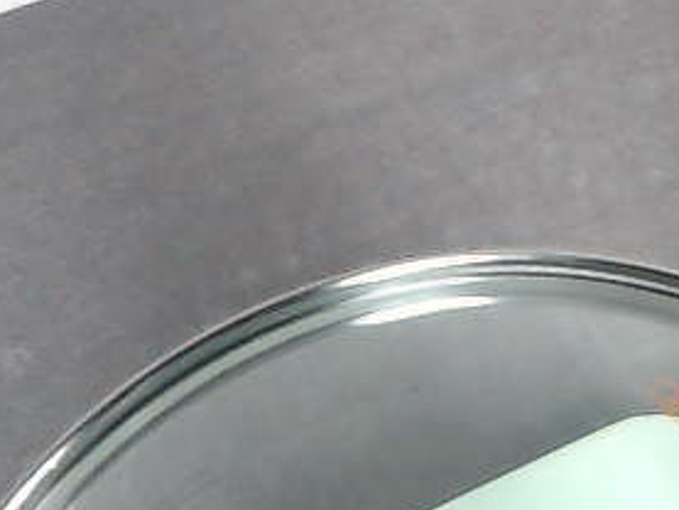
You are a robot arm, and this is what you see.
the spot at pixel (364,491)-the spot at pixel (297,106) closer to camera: The spot at pixel (364,491)
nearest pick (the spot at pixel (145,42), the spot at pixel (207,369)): The spot at pixel (207,369)
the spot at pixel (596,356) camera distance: 0.169 m
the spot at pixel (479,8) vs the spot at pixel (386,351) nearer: The spot at pixel (386,351)
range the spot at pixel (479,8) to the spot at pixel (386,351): 0.436 m
